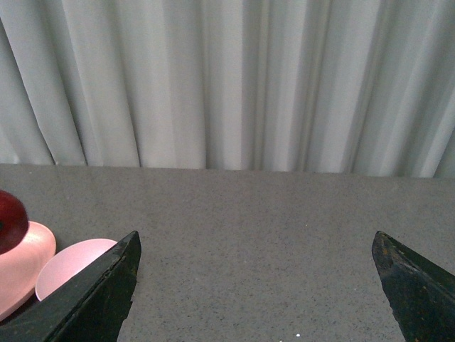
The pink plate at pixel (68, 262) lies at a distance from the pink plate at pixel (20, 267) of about 0.098 m.
